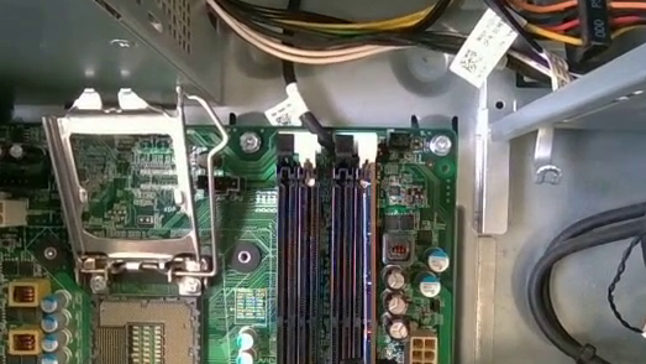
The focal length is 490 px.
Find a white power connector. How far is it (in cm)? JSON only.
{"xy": [421, 358], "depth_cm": 17.7}
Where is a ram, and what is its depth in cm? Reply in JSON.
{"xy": [369, 281], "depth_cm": 17.4}
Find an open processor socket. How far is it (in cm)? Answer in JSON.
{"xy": [145, 346], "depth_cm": 18.8}
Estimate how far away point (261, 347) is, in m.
0.19
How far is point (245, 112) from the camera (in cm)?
19.4
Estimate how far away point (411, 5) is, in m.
0.19
